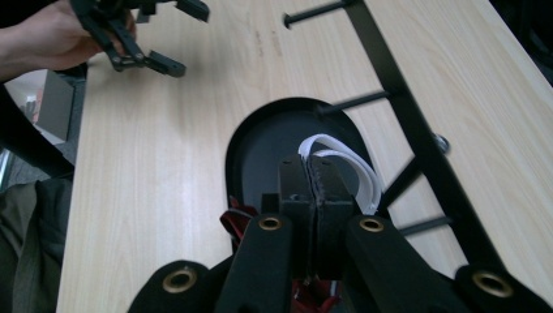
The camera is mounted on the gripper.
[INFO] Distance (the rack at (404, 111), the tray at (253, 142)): 22.6 centimetres.
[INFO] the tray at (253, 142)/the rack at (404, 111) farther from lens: The tray.
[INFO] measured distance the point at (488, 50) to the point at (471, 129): 12.9 centimetres.
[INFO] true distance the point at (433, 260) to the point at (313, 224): 26.3 centimetres.
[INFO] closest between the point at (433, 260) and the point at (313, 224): The point at (313, 224).
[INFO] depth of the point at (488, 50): 37.4 centimetres.
